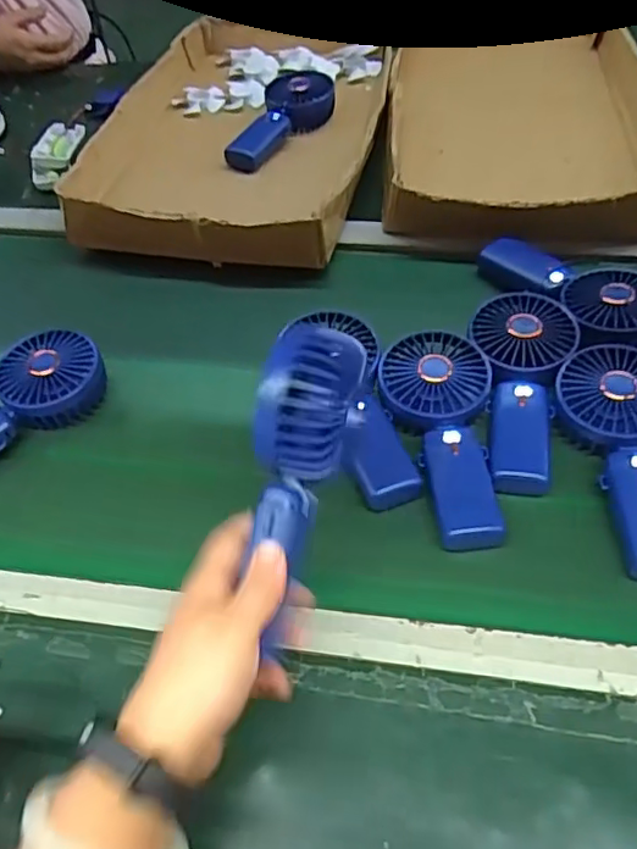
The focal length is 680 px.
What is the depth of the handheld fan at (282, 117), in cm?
85.2
